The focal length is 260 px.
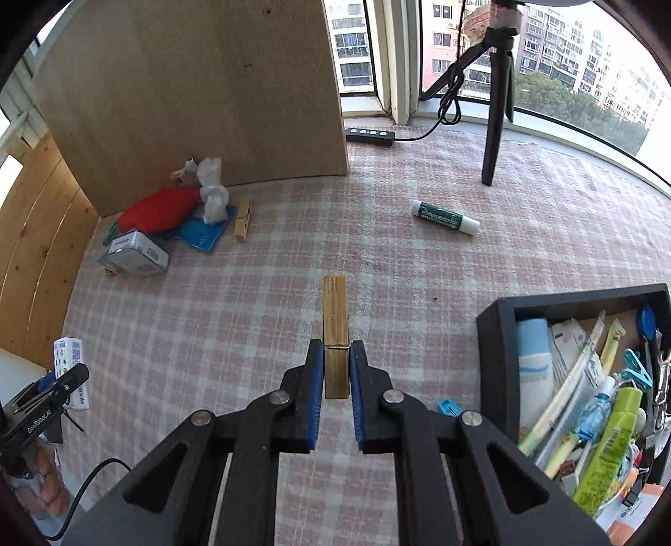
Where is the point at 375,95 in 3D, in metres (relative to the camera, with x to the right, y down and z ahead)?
(0.058, -0.279, 0.317)

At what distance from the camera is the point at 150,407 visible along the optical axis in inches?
8.18

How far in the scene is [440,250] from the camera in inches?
9.02

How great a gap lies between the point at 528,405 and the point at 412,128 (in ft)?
1.157

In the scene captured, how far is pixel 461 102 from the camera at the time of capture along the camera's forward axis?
0.297 metres

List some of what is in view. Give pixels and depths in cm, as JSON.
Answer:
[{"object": "black container", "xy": [498, 335], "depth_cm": 15.2}, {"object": "checked cloth", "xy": [419, 294], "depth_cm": 21.6}]

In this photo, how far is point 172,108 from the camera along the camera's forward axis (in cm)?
20.9

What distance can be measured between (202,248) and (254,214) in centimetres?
7.3

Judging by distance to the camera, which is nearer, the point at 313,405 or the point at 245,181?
the point at 313,405

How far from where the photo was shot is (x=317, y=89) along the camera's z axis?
200mm

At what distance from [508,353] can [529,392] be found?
0.147ft

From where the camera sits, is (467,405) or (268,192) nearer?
(467,405)

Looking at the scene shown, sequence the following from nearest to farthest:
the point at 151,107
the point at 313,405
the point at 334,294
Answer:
the point at 313,405 → the point at 334,294 → the point at 151,107

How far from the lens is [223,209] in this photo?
0.878 ft

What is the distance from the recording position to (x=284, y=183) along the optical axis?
295 mm

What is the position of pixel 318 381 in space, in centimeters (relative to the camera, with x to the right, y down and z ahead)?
(-0.6, 3.6, 8.7)

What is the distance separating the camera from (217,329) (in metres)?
0.233

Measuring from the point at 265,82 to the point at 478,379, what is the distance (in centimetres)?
33.4
